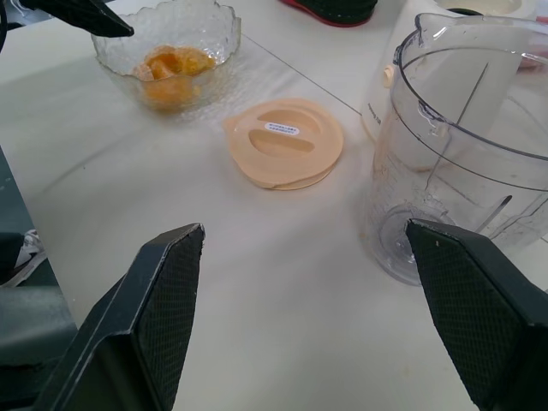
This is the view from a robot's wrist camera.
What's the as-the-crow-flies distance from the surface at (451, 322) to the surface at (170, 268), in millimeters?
approximately 64 mm

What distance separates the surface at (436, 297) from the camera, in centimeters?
approximately 8.3 cm

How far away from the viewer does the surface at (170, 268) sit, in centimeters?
approximately 7.3 cm

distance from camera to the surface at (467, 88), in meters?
approximately 0.242 m

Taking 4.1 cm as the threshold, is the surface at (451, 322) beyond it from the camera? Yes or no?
yes

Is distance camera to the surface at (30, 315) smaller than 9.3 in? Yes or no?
no

